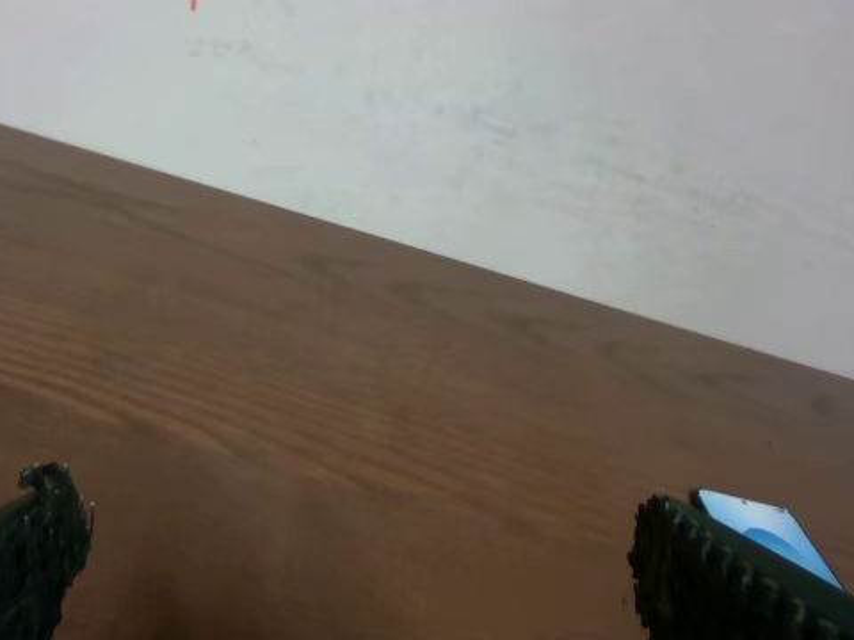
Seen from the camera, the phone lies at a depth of 38.0 cm.
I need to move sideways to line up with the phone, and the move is 26.6 cm to the right.
